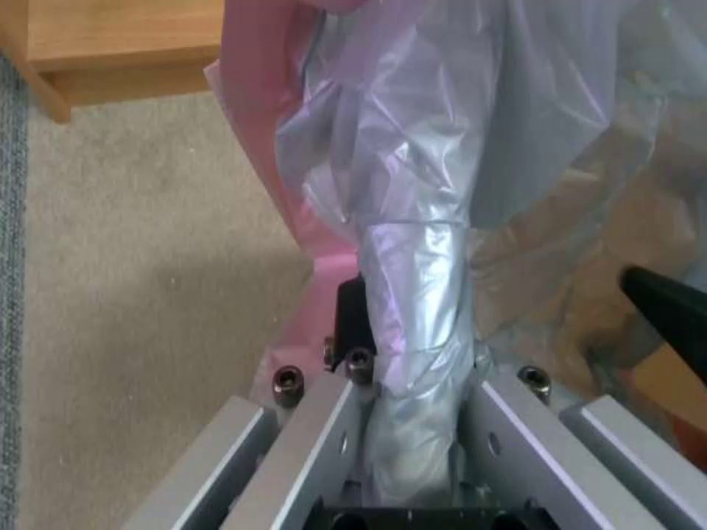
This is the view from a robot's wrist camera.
Question: What's the distance to point (113, 210) from the camera position? Reply in plain English.
Answer: The estimated depth of point (113, 210) from the camera is 39.7 centimetres.

Question: What's the distance to point (115, 398) from the camera position? Reply in plain English.
Answer: The estimated depth of point (115, 398) from the camera is 35.2 centimetres.

Question: What's the distance to point (75, 52) from the camera position? Reply in plain English.
Answer: The estimated depth of point (75, 52) from the camera is 35.9 centimetres.

Question: What's the distance to point (155, 136) from the camera position? Reply in plain English.
Answer: The estimated depth of point (155, 136) from the camera is 42.5 centimetres.

Question: What's the distance to point (167, 438) from the camera position? Reply in plain English.
Answer: The estimated depth of point (167, 438) from the camera is 34.9 centimetres.

Question: What's the distance to point (252, 205) from the camera position? Reply in plain English.
Answer: The estimated depth of point (252, 205) from the camera is 42.6 centimetres.

Question: How far is point (167, 438) away from point (115, 398)? Reply in plain English.
Answer: The direct distance between point (167, 438) and point (115, 398) works out to 5.9 centimetres.

Question: Along the viewing direction, how far away is point (221, 324)? Reply in plain English.
Answer: Point (221, 324) appears at a camera distance of 38.6 centimetres.

